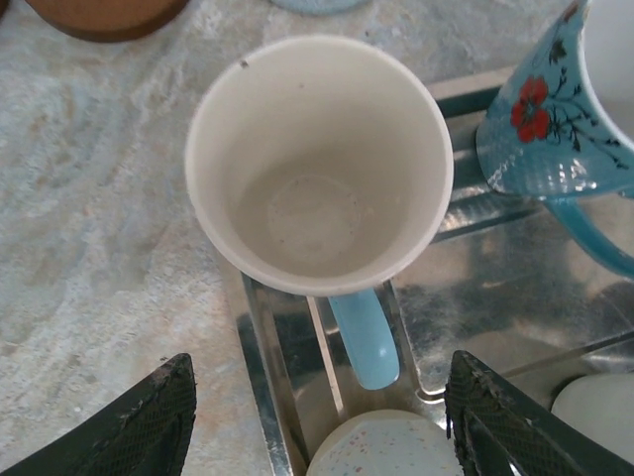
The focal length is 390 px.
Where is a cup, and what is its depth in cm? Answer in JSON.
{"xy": [320, 161], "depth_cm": 20.2}
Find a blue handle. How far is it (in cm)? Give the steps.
Pixel: (606, 253)
Edge pixels: (581, 247), (598, 230)
Apparent span = sqrt((598 - 581)^2 + (247 - 230)^2) = 24 px
True span: about 1.1 cm
Distance from the camera = focal length * true span / apparent span = 390 * 1.1 / 24 = 17.9 cm
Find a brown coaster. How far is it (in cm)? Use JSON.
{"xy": [93, 20], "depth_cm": 21.5}
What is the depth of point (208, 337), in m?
0.212
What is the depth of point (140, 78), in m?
0.225
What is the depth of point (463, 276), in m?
0.223
